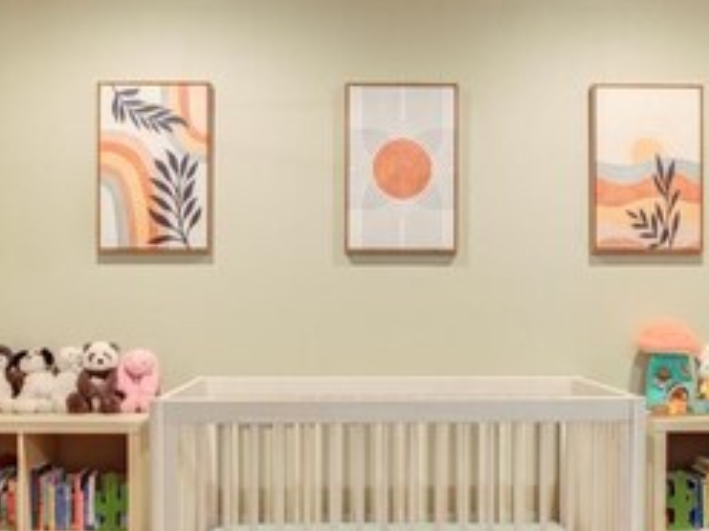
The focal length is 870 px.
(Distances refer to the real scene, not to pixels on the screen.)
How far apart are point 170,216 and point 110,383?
0.62 meters

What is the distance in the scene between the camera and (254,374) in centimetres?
309

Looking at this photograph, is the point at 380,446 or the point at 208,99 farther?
the point at 208,99

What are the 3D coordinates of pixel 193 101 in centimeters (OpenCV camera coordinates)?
(-56, -57, 310)

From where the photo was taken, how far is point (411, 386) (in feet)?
10.0

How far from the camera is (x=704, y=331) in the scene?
3107 millimetres

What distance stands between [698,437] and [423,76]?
5.25 feet

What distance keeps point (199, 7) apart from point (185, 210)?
723 mm

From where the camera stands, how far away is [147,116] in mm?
3100

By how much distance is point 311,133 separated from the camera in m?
3.13

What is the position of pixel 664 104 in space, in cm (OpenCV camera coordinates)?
(110, -56, 311)

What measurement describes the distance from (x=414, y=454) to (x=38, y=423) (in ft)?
3.93

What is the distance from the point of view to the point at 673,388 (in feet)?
9.59

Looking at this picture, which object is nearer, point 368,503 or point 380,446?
point 380,446

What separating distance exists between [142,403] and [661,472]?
170 centimetres

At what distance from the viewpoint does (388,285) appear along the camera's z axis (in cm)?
311

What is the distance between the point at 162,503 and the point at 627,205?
1.89 meters

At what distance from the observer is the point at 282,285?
310 cm

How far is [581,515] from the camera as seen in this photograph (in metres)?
2.73

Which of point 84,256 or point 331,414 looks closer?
point 331,414

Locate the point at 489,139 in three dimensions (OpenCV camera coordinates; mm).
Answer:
(483, -444, 3126)
